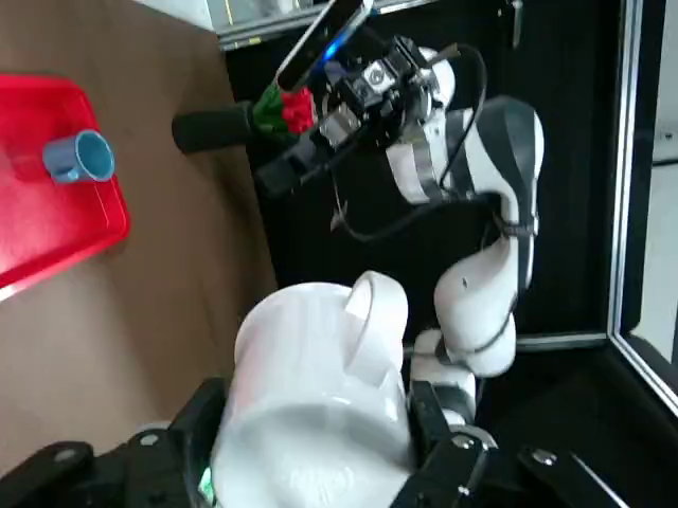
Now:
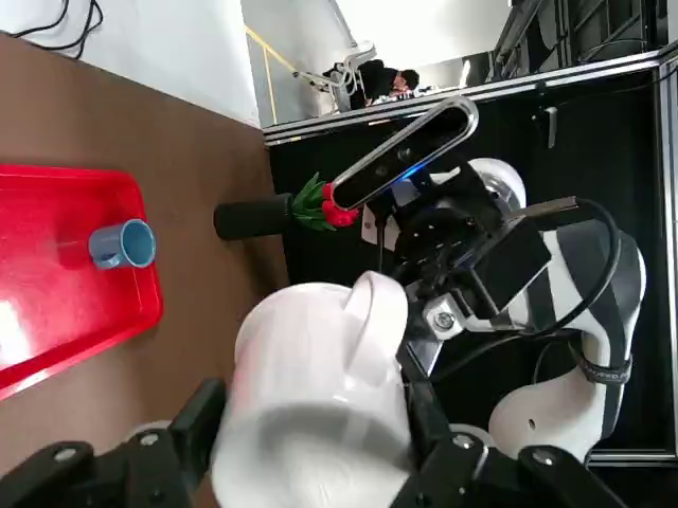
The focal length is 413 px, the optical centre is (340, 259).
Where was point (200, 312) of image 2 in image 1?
[168, 226]
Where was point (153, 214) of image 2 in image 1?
[105, 125]
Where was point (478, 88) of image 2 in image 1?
out of view
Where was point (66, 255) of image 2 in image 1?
[21, 170]
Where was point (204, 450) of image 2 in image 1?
on the gripper
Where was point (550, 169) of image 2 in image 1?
[514, 70]
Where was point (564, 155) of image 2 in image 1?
[528, 54]
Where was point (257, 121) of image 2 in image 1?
[209, 21]
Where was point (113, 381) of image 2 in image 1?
[90, 292]
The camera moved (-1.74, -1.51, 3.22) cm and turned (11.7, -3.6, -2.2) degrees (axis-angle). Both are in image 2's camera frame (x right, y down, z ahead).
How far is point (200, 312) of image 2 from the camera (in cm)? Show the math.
Same point in image 1: (168, 226)
Lens distortion: small
Corrected for the turn = (168, 226) rotated by (-11.7, 3.6, 2.2) degrees = (197, 304)
Parallax in y = 304 - 312 = -8 px, too small to triangulate
Estimated depth ≈ 89.4 cm
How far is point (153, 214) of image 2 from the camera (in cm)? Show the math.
Same point in image 1: (105, 125)
Lens distortion: small
Corrected for the turn = (105, 125) rotated by (-11.7, 3.6, 2.2) degrees = (151, 209)
Parallax in y = 209 - 214 = -5 px, too small to triangulate
Estimated depth ≈ 78.3 cm
